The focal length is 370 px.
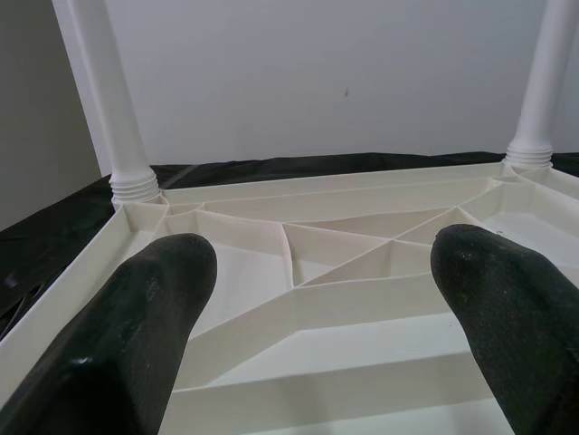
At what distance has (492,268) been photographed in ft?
0.25

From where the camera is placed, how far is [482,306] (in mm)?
79

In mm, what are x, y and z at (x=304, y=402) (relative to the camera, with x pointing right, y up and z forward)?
(5, -87, 175)

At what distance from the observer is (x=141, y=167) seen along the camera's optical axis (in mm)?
384

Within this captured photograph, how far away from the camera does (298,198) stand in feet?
1.26

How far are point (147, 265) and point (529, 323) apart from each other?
0.238 feet

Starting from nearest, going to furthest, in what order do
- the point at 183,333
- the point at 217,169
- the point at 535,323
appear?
the point at 535,323 → the point at 183,333 → the point at 217,169

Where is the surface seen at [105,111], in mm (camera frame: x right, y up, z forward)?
(-188, 108, 355)

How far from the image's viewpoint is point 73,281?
26.0 centimetres

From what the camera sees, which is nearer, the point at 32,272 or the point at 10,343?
the point at 10,343

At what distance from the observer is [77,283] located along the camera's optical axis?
262 mm

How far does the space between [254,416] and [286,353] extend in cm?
4.8

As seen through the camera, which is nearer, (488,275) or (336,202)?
(488,275)

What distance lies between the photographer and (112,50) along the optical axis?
1.130 ft

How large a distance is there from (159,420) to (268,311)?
0.500 ft

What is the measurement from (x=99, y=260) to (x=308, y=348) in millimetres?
192

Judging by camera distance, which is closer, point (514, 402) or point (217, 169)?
point (514, 402)

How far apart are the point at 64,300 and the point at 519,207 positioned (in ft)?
1.40

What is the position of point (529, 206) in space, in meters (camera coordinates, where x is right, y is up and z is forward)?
(0.250, 0.016, 0.383)

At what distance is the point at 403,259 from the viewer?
281mm

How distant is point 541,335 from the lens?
0.06m

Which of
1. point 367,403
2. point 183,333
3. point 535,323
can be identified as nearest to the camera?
point 535,323

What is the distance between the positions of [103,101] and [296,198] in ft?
0.70
